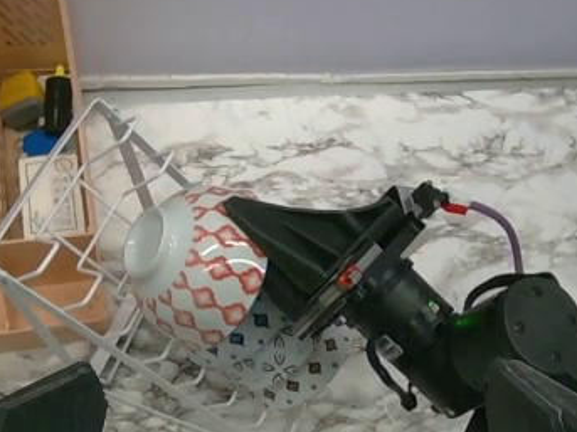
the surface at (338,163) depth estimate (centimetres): 78
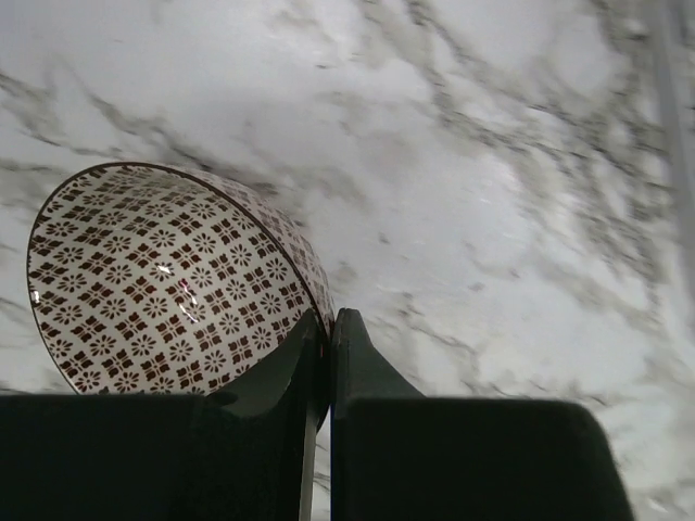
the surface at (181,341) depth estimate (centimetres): 17
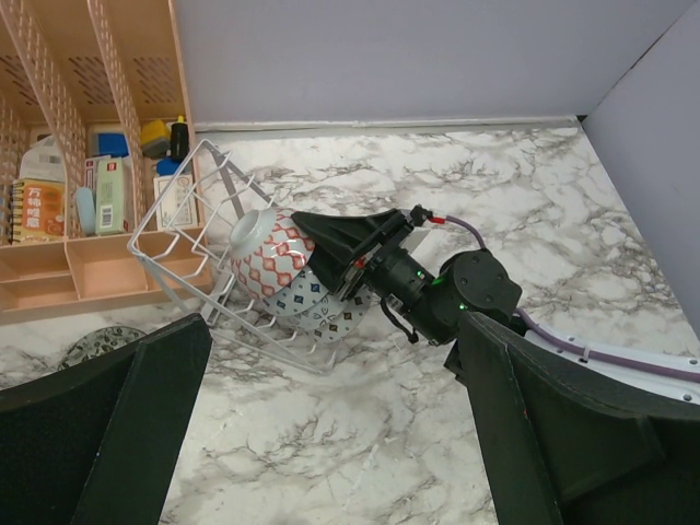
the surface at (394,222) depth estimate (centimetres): 45
